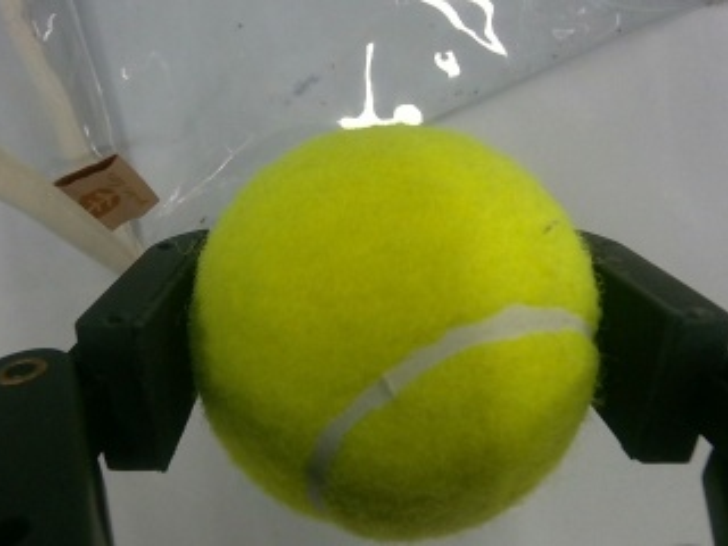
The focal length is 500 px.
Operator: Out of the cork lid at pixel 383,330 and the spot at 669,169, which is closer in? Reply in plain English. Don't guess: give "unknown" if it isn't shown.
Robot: unknown
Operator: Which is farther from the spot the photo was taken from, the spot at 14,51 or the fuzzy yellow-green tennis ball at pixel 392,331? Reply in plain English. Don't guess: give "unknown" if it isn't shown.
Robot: I'd go with the spot at 14,51.
